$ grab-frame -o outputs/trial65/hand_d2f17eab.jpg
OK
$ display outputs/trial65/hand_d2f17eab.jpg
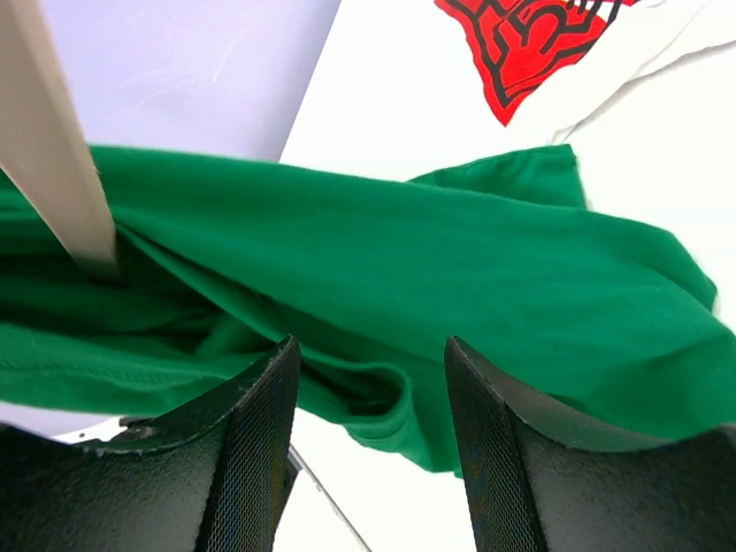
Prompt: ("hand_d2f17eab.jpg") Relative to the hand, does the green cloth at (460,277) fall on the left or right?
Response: Right.

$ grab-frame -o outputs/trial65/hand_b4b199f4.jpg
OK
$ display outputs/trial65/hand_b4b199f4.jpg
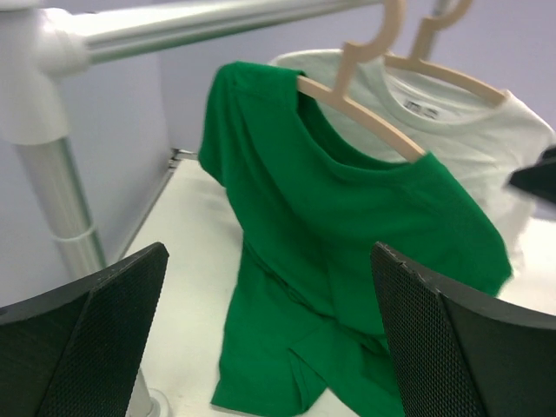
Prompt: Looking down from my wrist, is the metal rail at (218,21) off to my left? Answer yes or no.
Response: Yes.

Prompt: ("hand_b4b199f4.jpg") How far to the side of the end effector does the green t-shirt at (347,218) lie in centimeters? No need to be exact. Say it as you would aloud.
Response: Right: nine centimetres.

